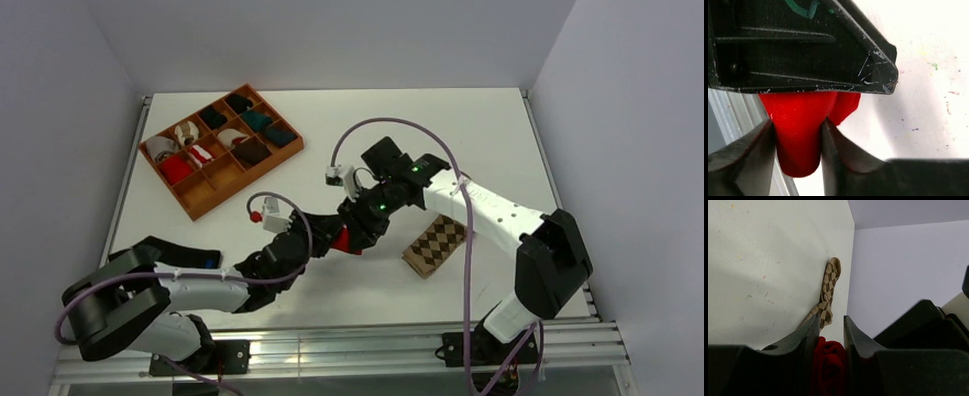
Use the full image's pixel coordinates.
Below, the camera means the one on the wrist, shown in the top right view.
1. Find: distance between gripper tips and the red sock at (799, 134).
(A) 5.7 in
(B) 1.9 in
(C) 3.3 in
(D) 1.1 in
(D) 1.1 in
